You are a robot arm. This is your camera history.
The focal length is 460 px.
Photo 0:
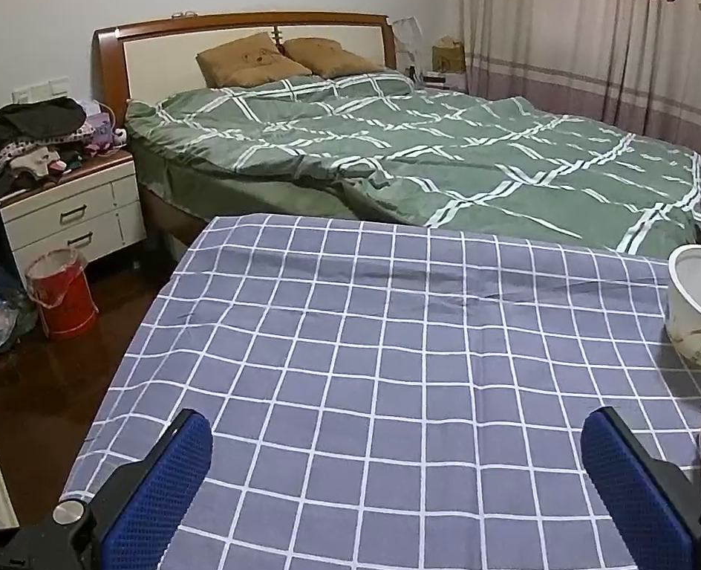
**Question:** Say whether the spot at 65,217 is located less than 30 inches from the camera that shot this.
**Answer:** No.

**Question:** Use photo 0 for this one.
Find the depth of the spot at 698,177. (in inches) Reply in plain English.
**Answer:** Looks like 54.0 inches.

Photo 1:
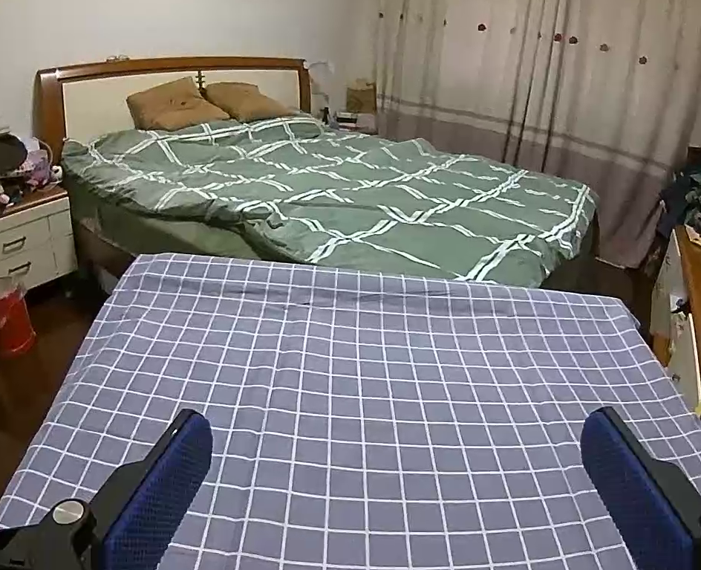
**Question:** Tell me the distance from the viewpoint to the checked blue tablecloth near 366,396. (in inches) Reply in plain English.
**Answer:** Its depth is about 15.8 inches.

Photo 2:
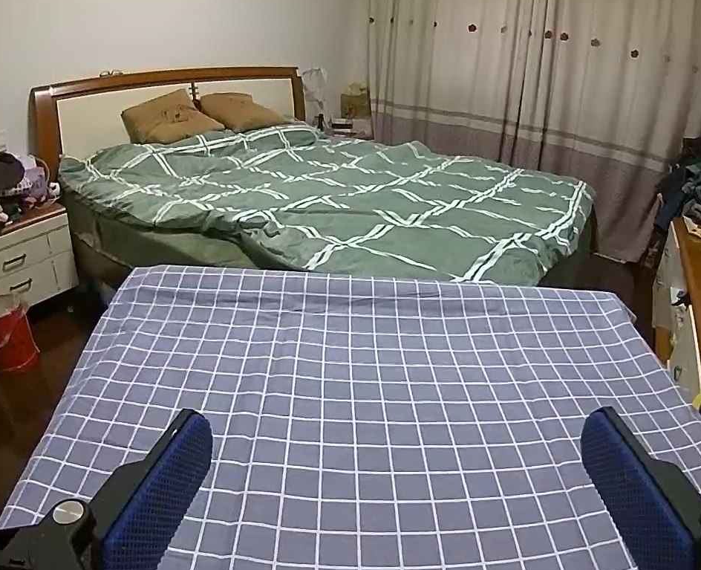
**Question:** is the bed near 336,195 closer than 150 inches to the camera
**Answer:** Yes.

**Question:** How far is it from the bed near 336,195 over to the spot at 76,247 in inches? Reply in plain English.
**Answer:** Looks like 47.7 inches.

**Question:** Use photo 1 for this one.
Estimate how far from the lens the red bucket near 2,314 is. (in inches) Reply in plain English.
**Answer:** Close to 54.1 inches.

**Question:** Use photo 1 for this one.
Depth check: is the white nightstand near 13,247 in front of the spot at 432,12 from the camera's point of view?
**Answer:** Yes.

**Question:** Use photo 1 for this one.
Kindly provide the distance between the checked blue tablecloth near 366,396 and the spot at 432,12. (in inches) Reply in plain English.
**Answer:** Around 137.6 inches.

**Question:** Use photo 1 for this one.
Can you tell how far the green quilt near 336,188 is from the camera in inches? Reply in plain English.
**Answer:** Around 64.0 inches.

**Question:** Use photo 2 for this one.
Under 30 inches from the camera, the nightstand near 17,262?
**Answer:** No.

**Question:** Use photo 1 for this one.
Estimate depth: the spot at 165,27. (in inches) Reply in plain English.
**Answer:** Close to 84.5 inches.

